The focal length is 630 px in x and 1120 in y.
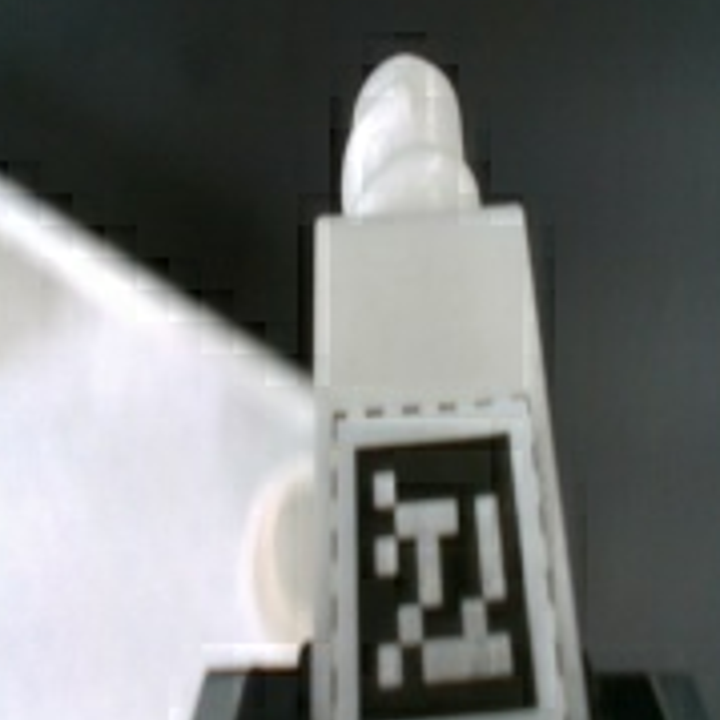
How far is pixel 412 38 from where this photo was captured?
19.5cm

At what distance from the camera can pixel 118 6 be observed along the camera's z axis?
0.632 ft

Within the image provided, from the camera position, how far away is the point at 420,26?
19.5 centimetres

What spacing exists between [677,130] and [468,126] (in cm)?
6.7

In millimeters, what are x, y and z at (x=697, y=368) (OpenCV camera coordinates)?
(106, 1, 194)

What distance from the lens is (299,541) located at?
0.178 m

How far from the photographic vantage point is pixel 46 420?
188mm

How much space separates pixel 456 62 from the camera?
19.5 centimetres

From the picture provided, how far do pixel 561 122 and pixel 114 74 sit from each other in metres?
0.134

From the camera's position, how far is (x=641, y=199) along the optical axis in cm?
19.5

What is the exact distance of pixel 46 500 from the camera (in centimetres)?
18.8

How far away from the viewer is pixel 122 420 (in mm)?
189

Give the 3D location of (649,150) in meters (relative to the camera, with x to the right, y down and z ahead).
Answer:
(0.091, -0.037, 0.196)

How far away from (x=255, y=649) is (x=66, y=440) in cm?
6.4

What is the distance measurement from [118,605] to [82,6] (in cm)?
9.9

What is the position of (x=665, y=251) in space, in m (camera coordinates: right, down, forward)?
(0.096, -0.019, 0.195)

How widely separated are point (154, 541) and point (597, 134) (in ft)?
0.493

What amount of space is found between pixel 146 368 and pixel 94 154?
38mm
